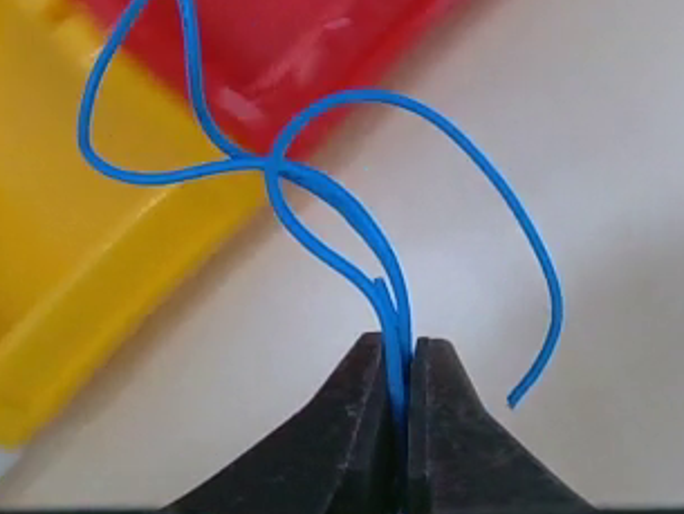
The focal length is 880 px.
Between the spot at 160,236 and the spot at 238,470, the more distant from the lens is the spot at 160,236.
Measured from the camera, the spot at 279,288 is thirty centimetres away.
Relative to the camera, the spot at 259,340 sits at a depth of thirty centimetres.
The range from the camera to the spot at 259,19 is thirty centimetres.
